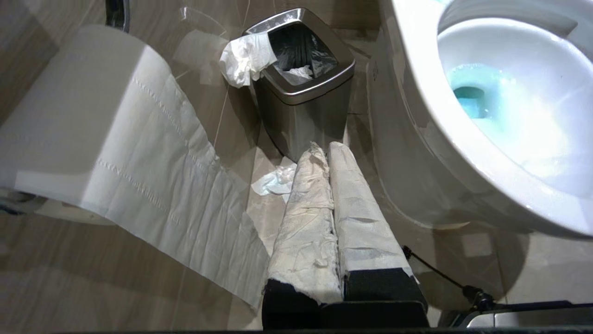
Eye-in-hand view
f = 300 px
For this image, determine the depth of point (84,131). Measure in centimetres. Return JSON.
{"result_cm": 14.7}
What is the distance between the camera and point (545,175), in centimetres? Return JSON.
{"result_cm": 45.1}
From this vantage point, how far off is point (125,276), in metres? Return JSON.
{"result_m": 0.299}
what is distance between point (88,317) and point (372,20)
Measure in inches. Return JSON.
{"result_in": 42.3}
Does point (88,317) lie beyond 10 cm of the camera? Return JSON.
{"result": true}
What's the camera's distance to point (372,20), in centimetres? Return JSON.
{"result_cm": 100.3}
